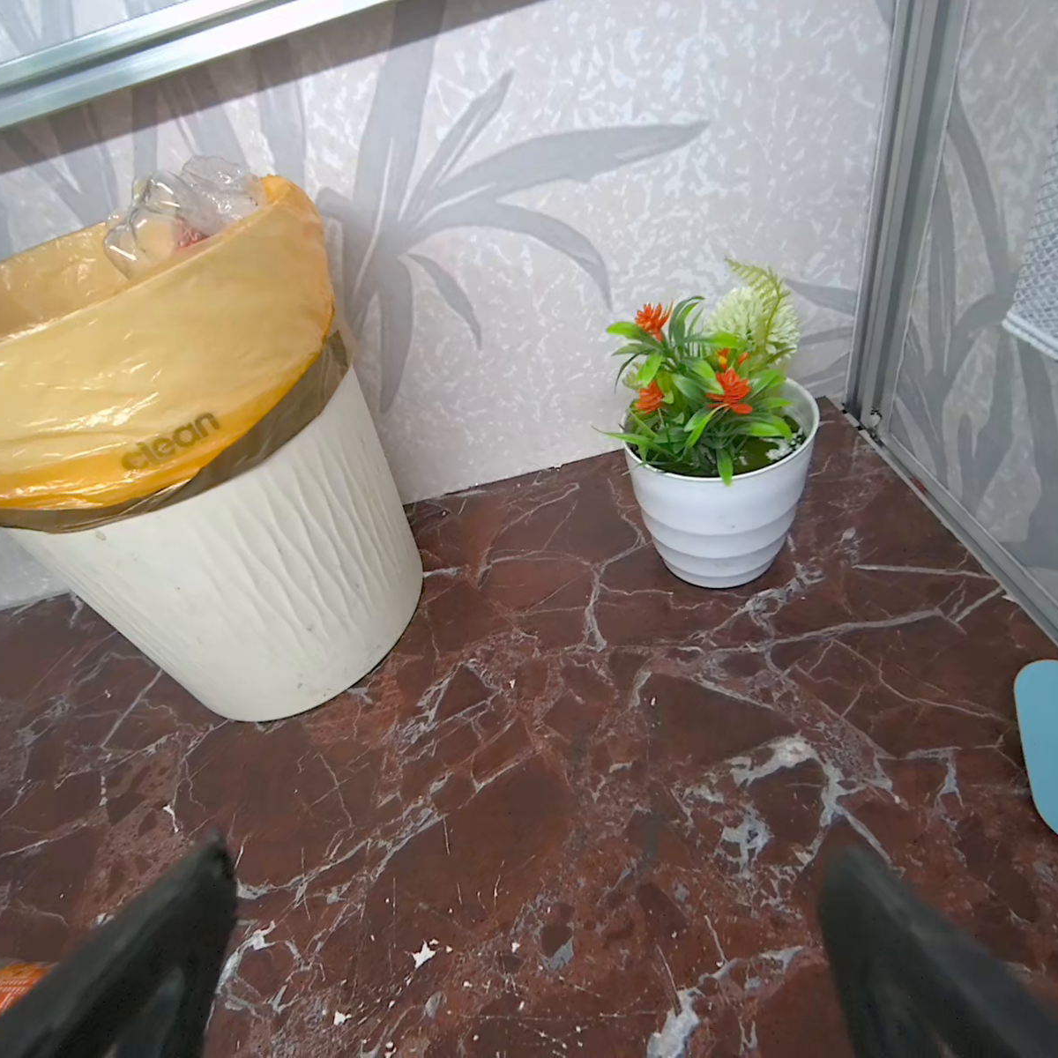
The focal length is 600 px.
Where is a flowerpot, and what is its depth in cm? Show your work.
Position in the image: (719, 526)
Endpoints: (649, 530), (809, 464)
Size in the image = sqrt((809 - 649)^2 + (530 - 464)^2) = 173 px
Physical size ≈ 11.2 cm
Depth = focal length * physical size / size in the image = 600 * 11.2 / 173 = 38.8 cm
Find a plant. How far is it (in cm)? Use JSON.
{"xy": [708, 420], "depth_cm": 34.8}
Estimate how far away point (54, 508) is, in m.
0.303
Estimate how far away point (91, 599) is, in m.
0.373
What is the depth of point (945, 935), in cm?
7.1
